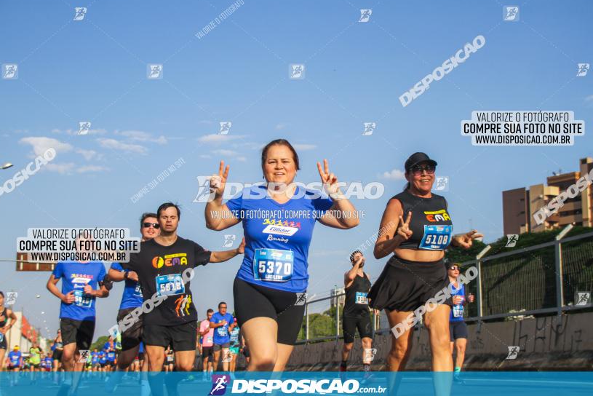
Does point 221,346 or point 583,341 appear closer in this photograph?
point 583,341

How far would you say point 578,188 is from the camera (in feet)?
48.9

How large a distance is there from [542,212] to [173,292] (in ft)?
28.7

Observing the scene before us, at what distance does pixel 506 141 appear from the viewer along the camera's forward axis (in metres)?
14.9

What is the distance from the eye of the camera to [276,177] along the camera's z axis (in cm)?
606

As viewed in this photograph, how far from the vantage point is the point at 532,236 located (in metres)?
78.5

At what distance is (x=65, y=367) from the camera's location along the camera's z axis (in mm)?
11555

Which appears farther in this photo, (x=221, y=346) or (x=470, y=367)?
(x=221, y=346)

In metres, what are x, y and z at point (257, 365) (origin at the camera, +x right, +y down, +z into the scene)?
(-0.27, 1.17, 5.49)

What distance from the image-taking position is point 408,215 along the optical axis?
6655mm

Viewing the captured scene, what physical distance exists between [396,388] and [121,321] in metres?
4.75

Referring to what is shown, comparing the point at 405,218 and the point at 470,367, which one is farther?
the point at 470,367

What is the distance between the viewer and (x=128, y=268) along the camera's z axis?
29.2 feet

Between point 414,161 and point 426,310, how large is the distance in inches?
52.1

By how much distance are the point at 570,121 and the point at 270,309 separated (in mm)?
11056

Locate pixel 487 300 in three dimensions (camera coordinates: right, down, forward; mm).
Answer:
(4345, 2321, 17889)

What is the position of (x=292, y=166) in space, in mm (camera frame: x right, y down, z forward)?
(-28, -245, 6100)

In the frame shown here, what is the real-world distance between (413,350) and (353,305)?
6.07m

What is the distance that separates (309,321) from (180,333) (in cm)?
1846

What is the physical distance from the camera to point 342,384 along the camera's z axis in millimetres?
12869

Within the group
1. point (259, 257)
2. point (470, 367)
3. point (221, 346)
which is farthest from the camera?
point (221, 346)

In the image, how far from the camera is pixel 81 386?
2108cm

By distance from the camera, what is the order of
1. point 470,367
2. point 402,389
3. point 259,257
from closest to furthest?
point 259,257 → point 402,389 → point 470,367
